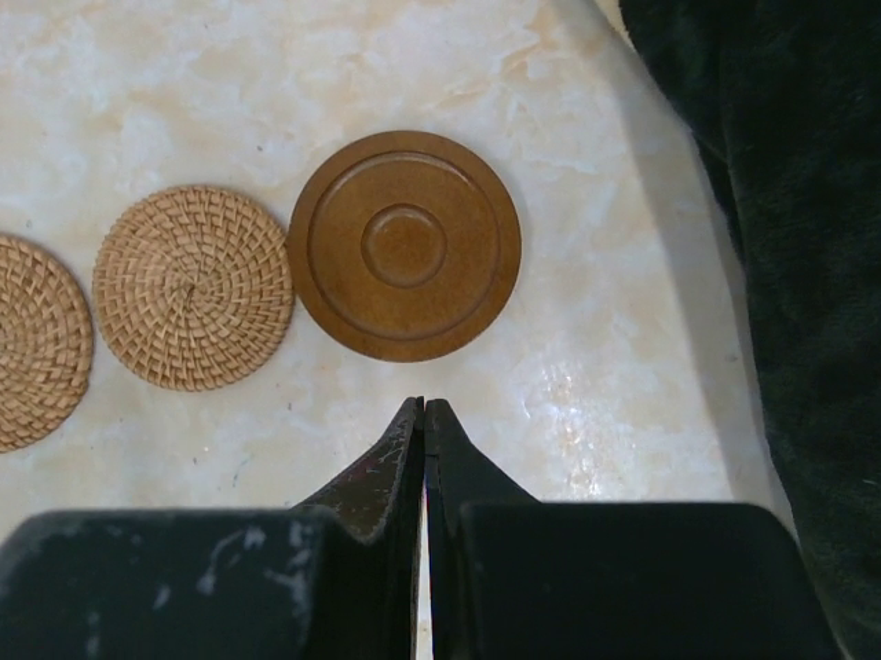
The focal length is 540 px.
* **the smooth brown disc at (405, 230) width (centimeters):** 10.8
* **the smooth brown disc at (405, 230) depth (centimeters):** 25.7
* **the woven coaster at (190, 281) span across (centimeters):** 9.5
